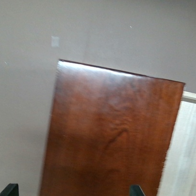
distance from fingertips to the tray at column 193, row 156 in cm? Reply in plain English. I'd put it at 44 cm.
